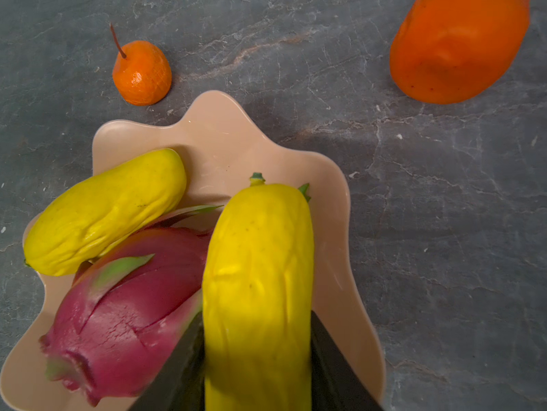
Taking depth into account, pixel [23, 345] and pixel [488, 316] are thirteen inches apart.
Along the camera's viewing axis, pixel [363, 209] is eight inches out.
Seen from the camera, of pixel [488, 316] and pixel [73, 224] the further one is pixel [488, 316].
